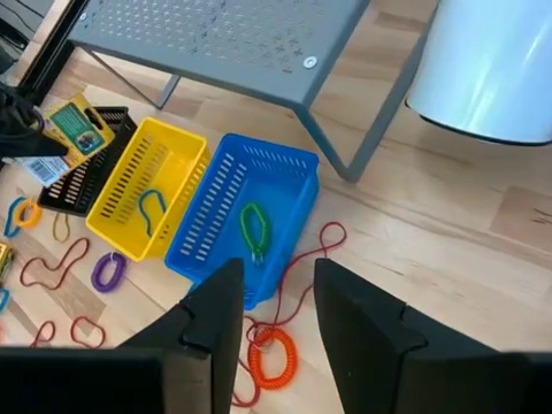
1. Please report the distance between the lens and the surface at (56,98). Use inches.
25.8in from the camera.
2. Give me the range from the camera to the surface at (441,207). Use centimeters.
Close to 34.4cm.
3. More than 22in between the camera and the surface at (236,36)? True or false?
false
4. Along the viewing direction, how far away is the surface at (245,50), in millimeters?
I'd estimate 283mm.
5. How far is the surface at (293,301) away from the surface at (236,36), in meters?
0.244m
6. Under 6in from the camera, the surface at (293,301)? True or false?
false
